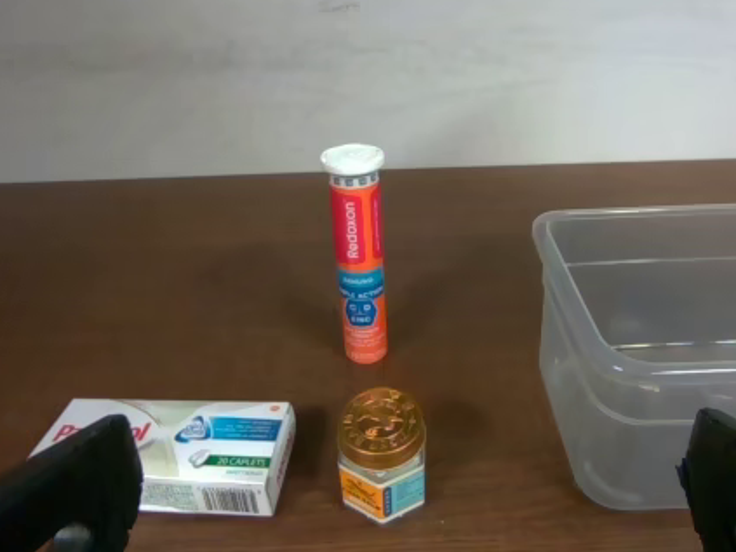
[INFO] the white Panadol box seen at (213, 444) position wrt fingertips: 4 inches to the left, 5 inches down, 5 inches forward.
